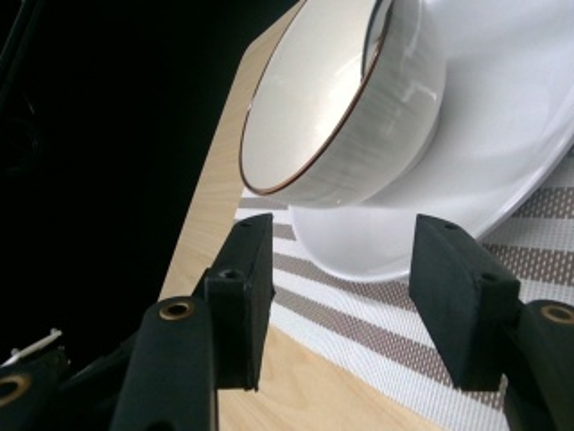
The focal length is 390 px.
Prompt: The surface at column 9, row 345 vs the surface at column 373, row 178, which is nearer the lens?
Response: the surface at column 373, row 178

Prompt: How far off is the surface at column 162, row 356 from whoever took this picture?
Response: 2.3in

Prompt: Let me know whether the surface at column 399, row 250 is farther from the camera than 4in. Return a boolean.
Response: true

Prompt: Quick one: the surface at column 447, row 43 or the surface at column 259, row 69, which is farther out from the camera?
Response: the surface at column 259, row 69

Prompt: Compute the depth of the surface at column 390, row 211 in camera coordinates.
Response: 7.6in

